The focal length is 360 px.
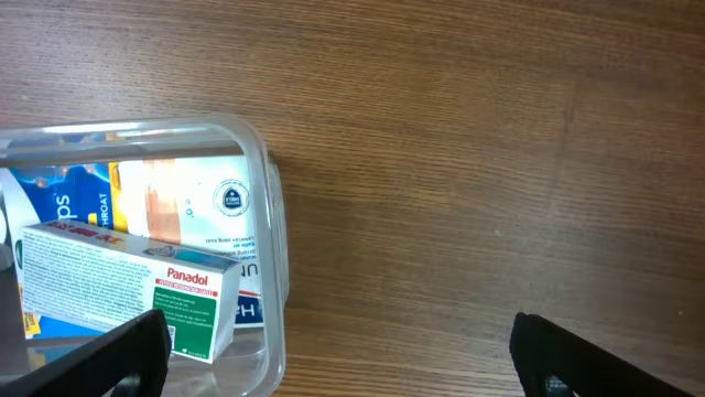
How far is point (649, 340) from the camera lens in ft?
0.875

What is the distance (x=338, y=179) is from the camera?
25.5cm

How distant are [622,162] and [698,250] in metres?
0.088

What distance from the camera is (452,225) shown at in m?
0.258

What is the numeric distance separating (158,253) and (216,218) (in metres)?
0.035

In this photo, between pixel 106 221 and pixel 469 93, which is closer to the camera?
pixel 106 221

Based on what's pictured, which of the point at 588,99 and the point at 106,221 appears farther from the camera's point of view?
the point at 588,99

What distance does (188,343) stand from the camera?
183 millimetres

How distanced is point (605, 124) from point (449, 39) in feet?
0.419

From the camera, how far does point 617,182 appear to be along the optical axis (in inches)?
10.14

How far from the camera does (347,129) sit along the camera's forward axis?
25.2 centimetres

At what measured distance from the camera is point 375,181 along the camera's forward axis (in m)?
0.255

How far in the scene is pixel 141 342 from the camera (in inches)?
3.20

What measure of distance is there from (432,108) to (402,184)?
0.057 metres

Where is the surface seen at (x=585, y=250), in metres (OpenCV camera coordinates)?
(0.174, 0.040, 0.261)

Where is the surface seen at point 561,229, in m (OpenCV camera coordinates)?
(0.155, 0.024, 0.260)

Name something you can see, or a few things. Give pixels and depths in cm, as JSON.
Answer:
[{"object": "Panadol box", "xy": [133, 281], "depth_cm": 18.3}]

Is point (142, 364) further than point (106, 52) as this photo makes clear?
No
